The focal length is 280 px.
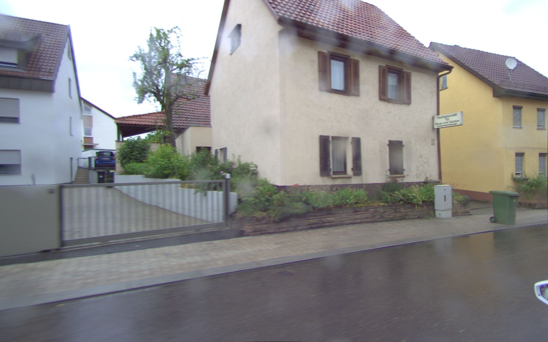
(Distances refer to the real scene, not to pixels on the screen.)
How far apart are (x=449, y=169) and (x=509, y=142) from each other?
3.18 meters

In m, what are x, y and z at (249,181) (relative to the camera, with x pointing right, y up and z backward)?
(-0.81, -0.23, -8.39)

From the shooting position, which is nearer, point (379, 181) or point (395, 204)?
point (395, 204)

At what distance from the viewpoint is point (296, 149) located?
8.60m

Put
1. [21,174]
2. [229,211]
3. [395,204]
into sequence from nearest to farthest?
[229,211] → [395,204] → [21,174]

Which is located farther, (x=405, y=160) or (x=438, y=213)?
(x=405, y=160)

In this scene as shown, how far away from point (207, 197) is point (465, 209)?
1011 cm

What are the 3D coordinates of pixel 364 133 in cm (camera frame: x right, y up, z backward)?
(317, 138, -1005)

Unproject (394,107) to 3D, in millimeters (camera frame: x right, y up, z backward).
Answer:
(4556, 2419, -10834)

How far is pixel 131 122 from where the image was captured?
719 inches

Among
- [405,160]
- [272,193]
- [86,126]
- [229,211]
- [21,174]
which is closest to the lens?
[229,211]

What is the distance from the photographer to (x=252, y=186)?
820 cm

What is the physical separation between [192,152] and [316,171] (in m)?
5.99

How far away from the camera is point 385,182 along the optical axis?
10.4 metres

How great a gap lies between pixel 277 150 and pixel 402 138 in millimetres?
5586

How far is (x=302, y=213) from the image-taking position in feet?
25.2

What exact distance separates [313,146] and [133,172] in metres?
10.0

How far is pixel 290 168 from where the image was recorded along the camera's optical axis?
27.9 feet

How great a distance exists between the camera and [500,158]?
1464 cm

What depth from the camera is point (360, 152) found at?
996cm

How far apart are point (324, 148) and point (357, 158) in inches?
56.6

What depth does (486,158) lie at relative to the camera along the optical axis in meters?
15.2

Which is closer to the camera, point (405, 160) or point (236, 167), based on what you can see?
point (236, 167)
